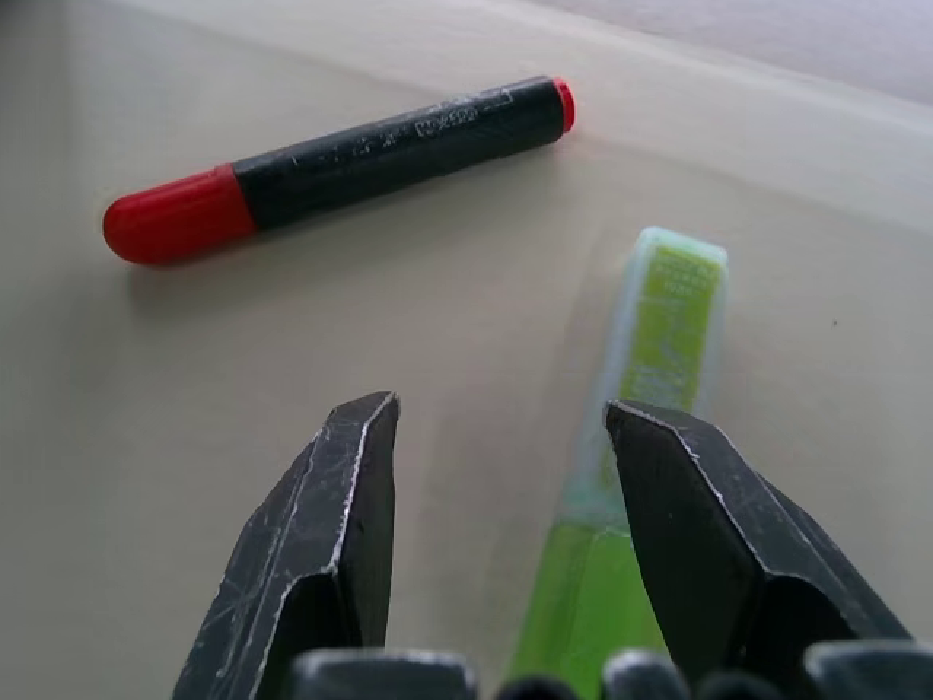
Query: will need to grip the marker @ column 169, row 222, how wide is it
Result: About 1.7 centimeters.
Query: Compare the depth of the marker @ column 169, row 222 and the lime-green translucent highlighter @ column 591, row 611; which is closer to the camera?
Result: The lime-green translucent highlighter.
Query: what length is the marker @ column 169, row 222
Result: About 11.9 centimeters.
